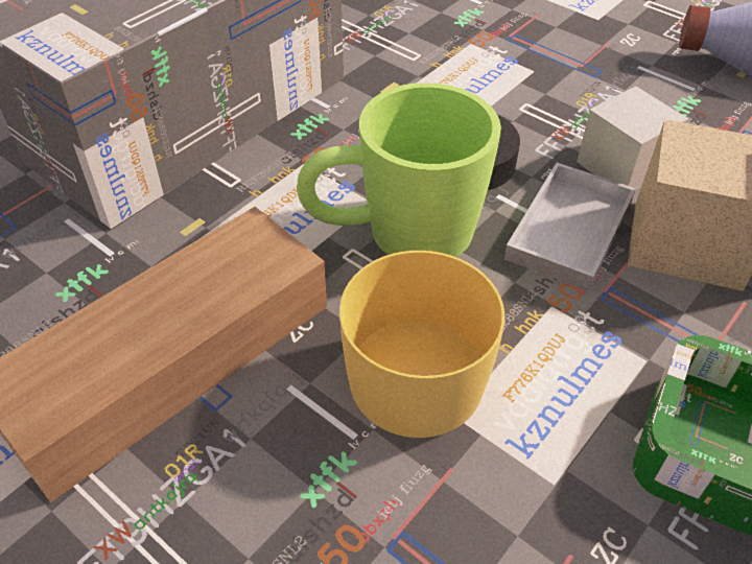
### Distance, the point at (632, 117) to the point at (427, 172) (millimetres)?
159

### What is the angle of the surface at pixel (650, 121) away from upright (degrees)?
90

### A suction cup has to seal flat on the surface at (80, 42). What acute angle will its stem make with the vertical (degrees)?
0

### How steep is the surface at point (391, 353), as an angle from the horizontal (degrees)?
0

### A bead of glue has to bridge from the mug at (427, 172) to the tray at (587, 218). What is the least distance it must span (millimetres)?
20

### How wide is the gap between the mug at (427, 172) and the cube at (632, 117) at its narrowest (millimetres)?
83

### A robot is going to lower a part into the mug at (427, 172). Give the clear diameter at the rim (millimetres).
64

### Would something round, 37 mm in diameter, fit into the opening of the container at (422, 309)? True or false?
true

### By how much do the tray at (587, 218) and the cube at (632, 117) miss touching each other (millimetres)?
4

